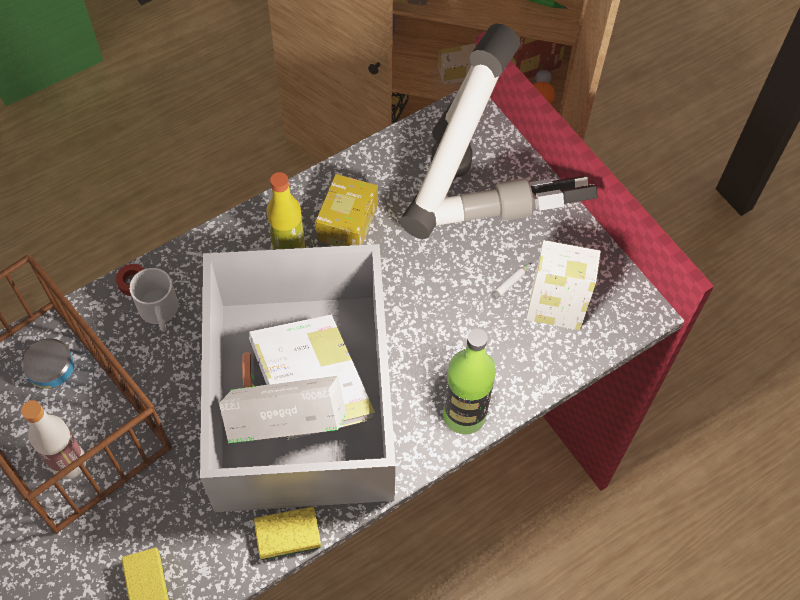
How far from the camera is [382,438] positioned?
193.6cm

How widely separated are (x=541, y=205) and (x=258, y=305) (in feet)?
1.78

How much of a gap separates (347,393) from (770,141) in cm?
165.6

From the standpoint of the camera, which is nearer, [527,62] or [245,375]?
[245,375]

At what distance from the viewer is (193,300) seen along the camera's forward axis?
2.06 metres

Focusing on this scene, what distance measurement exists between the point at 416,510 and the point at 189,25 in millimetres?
1745

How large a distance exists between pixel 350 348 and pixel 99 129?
1708mm

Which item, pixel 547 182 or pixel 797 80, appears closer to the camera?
pixel 547 182

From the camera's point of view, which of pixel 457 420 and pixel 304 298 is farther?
pixel 304 298

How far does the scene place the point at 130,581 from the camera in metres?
1.79

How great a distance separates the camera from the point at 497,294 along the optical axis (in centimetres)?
206.0

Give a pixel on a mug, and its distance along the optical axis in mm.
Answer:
(154, 296), 2061 mm

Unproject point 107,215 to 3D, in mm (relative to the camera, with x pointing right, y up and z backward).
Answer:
(-843, 244, -3247)

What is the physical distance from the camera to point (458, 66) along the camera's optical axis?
303.1cm

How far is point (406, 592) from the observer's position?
274.4cm

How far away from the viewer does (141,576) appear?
70.50 inches

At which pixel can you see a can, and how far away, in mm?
(47,363), 1960 mm

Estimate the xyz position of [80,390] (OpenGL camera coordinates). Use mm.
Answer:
(-560, -159, -1974)

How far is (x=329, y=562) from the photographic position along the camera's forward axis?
109.30 inches
